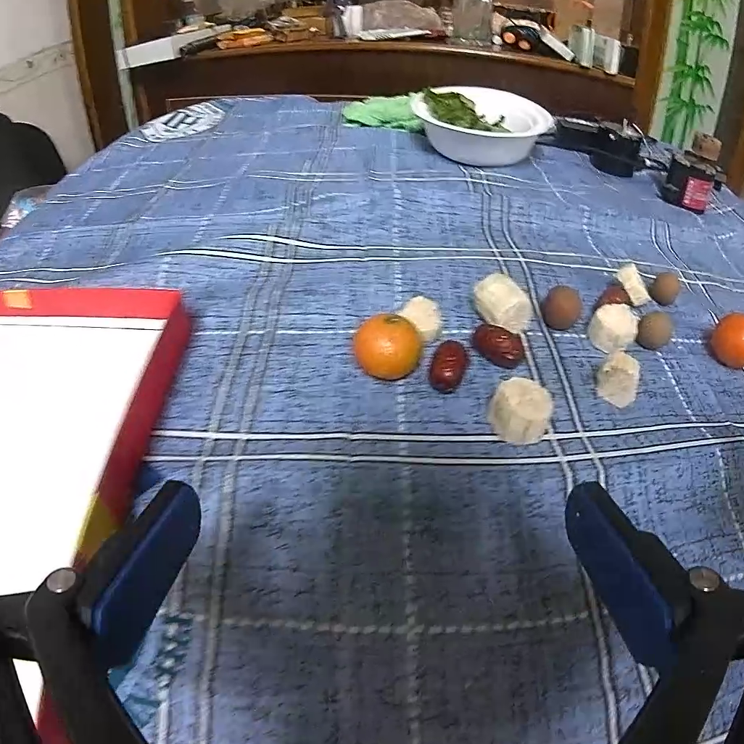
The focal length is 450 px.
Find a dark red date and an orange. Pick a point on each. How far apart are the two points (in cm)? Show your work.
Dark red date: at (450, 360), depth ≈ 20.5 cm
Orange: at (386, 344), depth ≈ 20.1 cm
Difference across the image ≈ 3.1 cm
Depth difference = 20.5 − 20.1 = 0.4 cm
Straight-line distance = √(difference across the image² + depth difference²) = √(3.1² + 0.4²) = 3.1 cm
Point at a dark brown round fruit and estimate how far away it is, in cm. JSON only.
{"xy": [563, 302], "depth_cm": 23.5}
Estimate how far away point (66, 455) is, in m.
0.169
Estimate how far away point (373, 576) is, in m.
0.146
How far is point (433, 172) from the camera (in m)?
0.397
